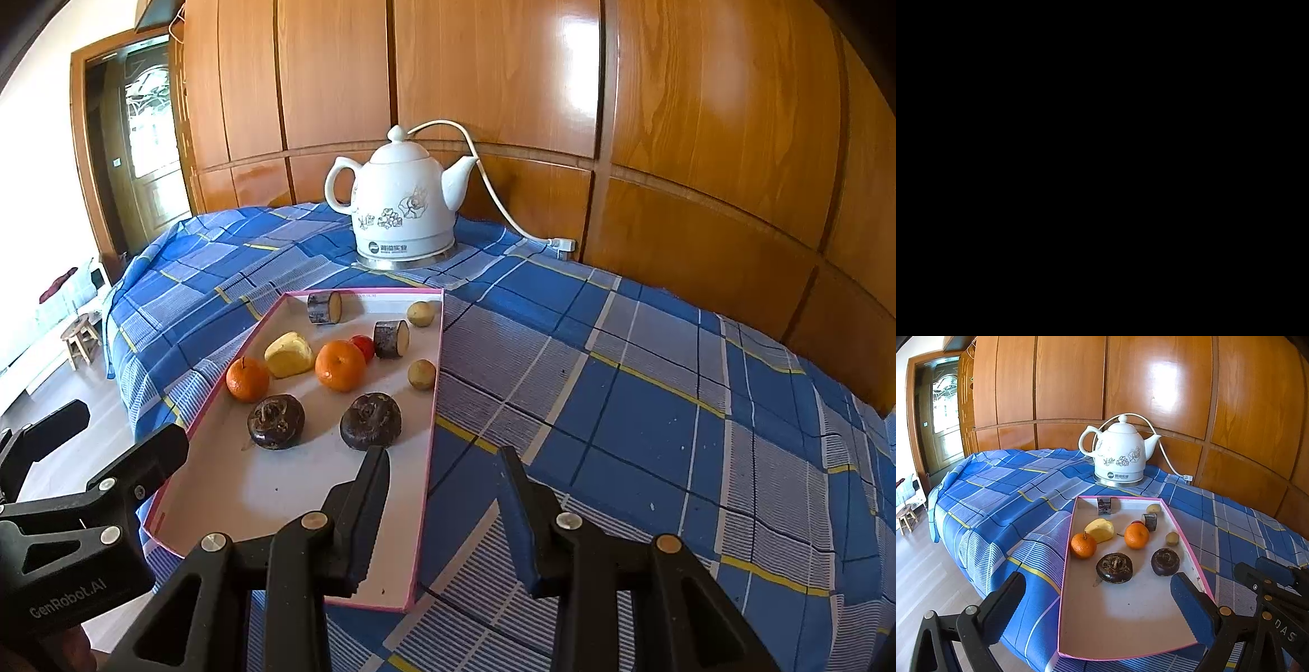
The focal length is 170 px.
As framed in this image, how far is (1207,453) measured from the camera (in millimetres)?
506

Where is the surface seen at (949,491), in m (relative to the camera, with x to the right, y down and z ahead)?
(-0.562, -0.065, 0.457)

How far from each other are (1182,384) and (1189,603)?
61.6cm

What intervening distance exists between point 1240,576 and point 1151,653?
0.12 m

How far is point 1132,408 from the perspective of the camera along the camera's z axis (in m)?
0.55

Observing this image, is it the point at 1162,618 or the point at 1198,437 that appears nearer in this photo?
the point at 1162,618

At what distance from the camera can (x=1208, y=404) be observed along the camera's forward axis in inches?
16.66

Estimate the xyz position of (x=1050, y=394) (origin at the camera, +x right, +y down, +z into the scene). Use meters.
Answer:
(-0.230, -0.511, 0.657)

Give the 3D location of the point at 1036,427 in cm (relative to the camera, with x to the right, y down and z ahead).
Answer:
(-32.7, -39.6, 78.3)

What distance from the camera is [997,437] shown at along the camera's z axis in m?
0.95

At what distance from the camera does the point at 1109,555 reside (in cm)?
23.3

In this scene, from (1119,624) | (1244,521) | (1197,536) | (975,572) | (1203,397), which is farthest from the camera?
(1203,397)

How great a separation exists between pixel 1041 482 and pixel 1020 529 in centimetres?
20.4

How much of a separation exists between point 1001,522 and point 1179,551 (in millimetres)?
353

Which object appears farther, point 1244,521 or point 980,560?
point 1244,521

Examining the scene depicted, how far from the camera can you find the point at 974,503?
389mm

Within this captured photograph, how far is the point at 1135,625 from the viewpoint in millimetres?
166

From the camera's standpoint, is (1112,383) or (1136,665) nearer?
(1136,665)

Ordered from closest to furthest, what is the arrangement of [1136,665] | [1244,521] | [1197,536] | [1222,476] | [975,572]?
[1136,665]
[975,572]
[1197,536]
[1244,521]
[1222,476]

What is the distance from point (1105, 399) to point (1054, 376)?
27.8cm

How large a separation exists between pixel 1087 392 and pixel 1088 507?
1.665ft

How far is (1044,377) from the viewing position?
2.038 ft

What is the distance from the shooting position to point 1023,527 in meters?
0.30
